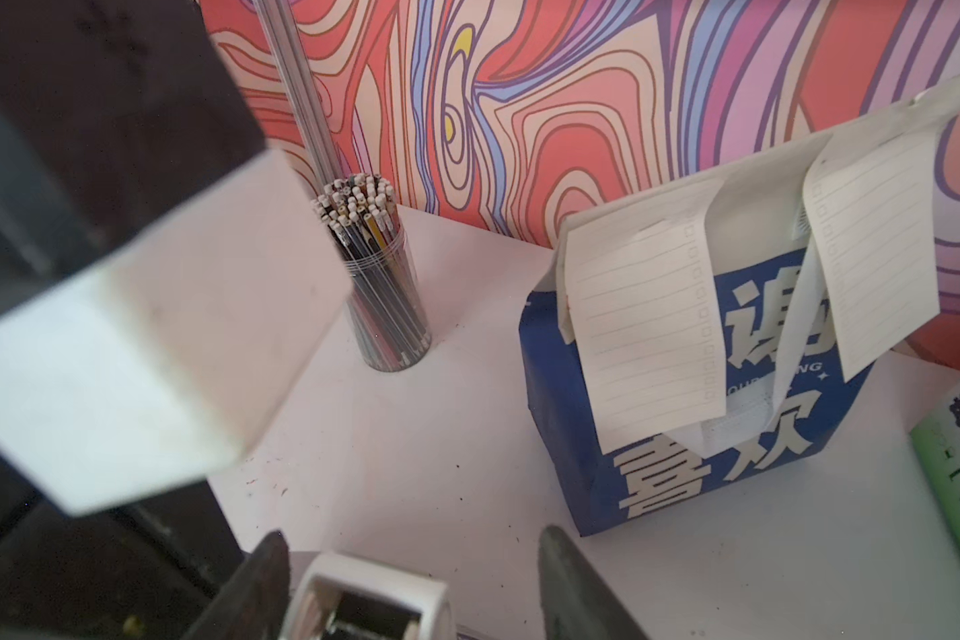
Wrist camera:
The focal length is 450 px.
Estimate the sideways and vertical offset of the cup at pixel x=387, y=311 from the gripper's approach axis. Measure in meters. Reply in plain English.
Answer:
To center the cup at pixel x=387, y=311 on the tool axis, the gripper moves 0.034 meters left and 0.127 meters down.
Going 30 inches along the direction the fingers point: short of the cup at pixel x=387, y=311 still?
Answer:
No.
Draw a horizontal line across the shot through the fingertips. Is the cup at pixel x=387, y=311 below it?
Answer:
No.
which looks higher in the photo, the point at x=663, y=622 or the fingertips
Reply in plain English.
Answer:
In the photo, the fingertips appear higher than the point at x=663, y=622.
